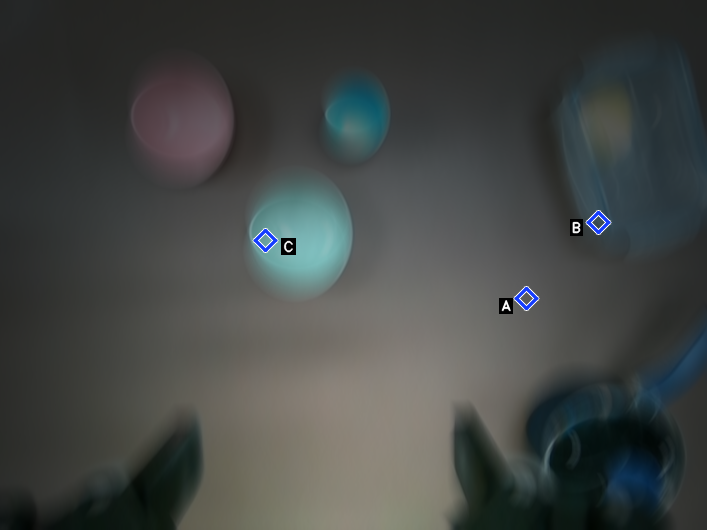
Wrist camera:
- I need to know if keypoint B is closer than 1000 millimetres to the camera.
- Yes.
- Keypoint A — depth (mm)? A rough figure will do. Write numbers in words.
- Six hundred four millimetres.
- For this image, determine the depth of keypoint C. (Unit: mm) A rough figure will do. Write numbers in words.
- Five hundred eighty-seven millimetres.
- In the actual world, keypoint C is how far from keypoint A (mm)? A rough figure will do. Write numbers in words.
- Three hundred seventy-four millimetres.
